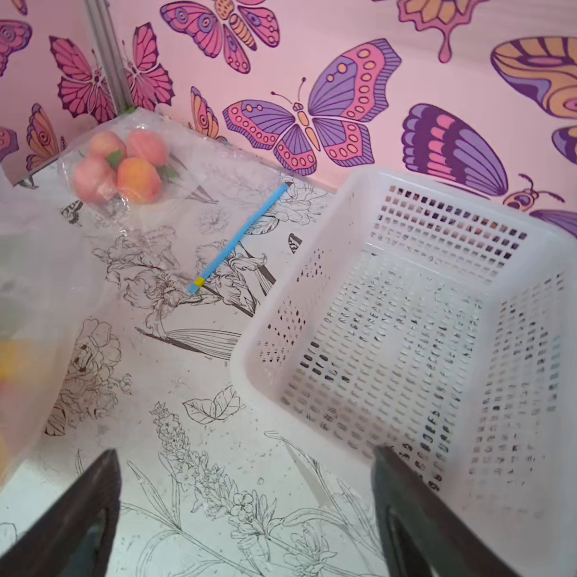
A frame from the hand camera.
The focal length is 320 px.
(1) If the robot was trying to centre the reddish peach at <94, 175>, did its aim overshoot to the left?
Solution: no
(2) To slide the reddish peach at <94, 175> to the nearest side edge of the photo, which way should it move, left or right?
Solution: left
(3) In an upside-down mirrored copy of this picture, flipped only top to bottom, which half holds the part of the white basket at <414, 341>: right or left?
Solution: right
